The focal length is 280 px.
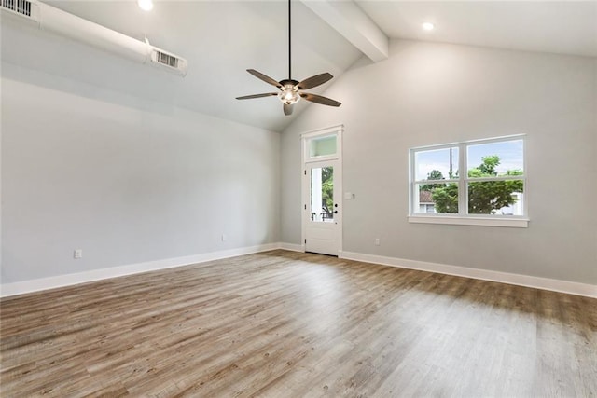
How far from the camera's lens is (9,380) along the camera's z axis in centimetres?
188

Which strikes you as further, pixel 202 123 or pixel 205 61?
pixel 202 123

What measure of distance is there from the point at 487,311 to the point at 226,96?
208 inches

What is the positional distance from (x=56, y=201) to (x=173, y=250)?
1891mm

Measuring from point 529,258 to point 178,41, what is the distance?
5.89m

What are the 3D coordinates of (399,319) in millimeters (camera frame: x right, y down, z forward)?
(1039, 1235, 2855)

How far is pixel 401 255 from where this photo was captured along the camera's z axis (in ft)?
16.7

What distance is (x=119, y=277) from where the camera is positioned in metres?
4.43

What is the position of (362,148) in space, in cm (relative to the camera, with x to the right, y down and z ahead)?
(129, -102, 562)

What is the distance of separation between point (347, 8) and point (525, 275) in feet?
15.0

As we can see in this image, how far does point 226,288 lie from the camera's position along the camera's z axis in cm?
389

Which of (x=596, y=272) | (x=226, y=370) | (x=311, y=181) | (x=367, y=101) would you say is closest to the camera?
(x=226, y=370)

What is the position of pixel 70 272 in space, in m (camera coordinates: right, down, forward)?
(-3.32, 1.07, 4.05)

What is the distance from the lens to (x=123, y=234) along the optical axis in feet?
15.0

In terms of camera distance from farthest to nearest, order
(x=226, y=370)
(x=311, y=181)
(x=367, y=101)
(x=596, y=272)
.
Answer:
(x=311, y=181) → (x=367, y=101) → (x=596, y=272) → (x=226, y=370)

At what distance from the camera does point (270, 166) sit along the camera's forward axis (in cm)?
704

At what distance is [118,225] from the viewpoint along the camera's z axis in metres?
4.50

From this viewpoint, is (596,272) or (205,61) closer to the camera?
(596,272)

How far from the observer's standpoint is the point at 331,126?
20.0 feet

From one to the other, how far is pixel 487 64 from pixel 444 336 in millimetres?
4017

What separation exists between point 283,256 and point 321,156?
243 cm

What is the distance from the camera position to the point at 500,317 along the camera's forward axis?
2902 mm

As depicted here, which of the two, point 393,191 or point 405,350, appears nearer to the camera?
point 405,350
